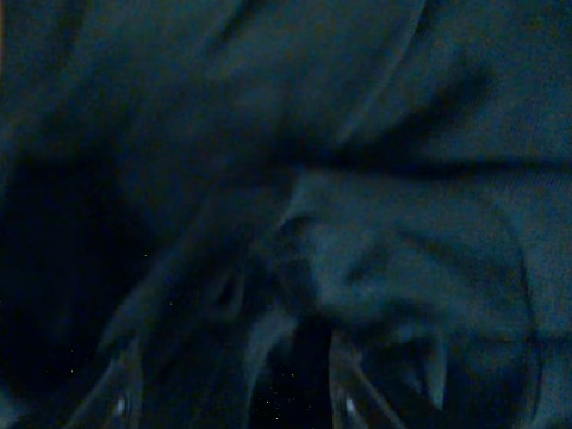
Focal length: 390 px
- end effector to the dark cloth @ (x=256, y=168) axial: 64 millimetres
